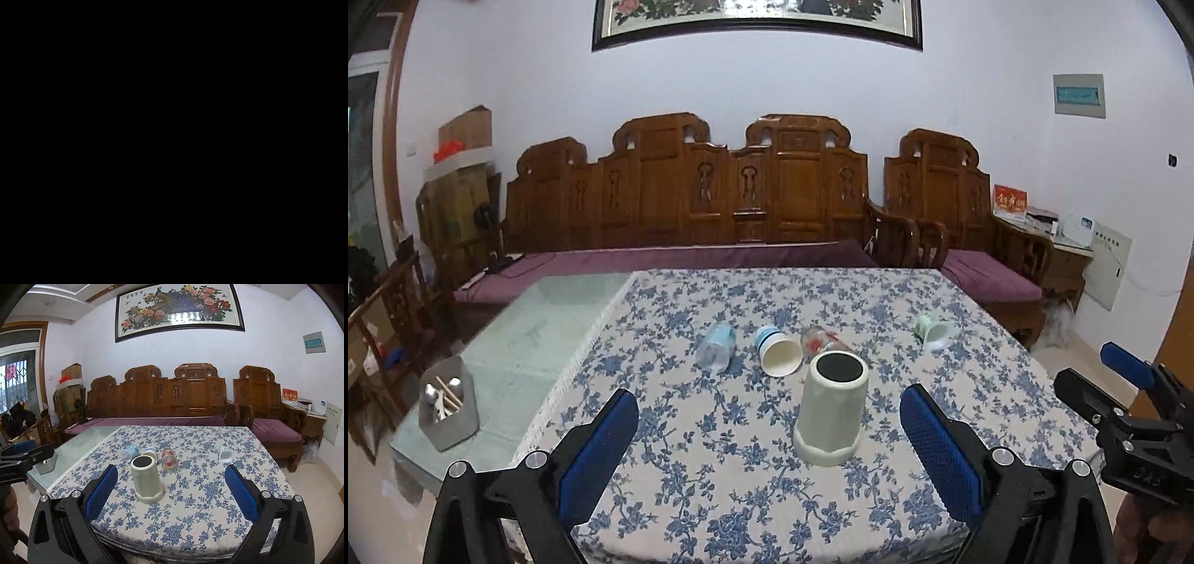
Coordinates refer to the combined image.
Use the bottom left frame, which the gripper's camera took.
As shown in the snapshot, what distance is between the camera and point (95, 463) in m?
0.569

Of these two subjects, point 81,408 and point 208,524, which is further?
point 81,408

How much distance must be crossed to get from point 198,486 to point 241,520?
194 millimetres

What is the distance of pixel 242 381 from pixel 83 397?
8.197 ft

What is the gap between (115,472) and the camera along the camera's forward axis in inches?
4.25

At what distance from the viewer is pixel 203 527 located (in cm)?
26.8

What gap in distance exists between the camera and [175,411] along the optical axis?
63.18 inches

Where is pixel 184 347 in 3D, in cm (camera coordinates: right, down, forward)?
(16.6, -102.5, 143.2)

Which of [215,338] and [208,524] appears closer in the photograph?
[208,524]

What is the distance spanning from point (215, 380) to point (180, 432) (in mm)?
961

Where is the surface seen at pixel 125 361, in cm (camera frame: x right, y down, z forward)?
(-66.6, -97.1, 164.7)

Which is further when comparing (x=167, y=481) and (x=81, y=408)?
(x=81, y=408)

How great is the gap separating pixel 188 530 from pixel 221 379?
1.552 metres

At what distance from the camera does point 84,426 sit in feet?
4.963

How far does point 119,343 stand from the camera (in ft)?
5.127

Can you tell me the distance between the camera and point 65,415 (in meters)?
1.520

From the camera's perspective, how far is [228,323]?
1.177 m
